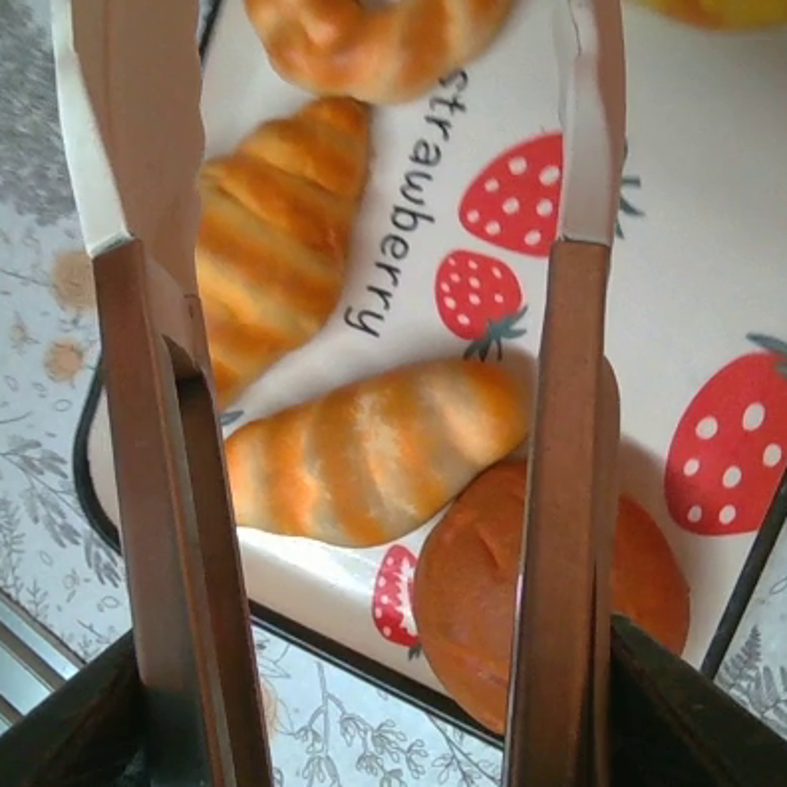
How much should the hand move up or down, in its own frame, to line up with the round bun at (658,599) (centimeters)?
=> The gripper should go 9.2cm down.
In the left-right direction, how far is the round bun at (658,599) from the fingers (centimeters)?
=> That's 8.9cm right.
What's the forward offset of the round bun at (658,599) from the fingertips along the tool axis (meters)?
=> 0.114m along the approach axis.
